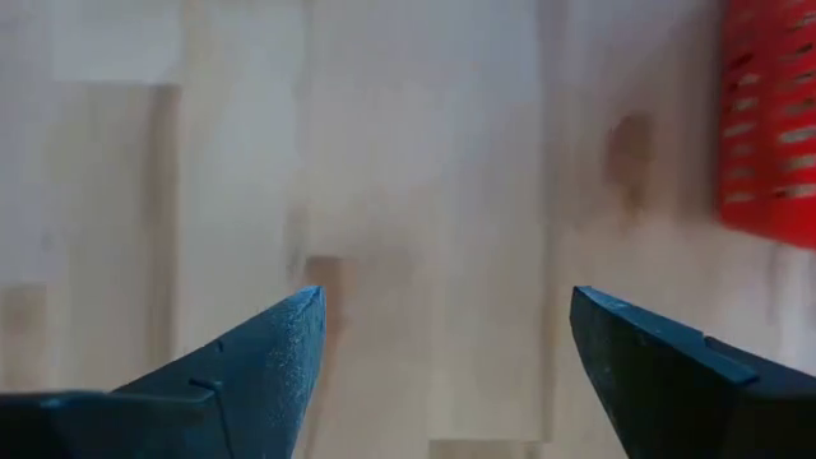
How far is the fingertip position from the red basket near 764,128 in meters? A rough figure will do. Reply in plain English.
My estimate: 0.10 m.
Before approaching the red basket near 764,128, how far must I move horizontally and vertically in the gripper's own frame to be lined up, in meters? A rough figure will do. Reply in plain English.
It's 0.09 m right and 0.04 m up.
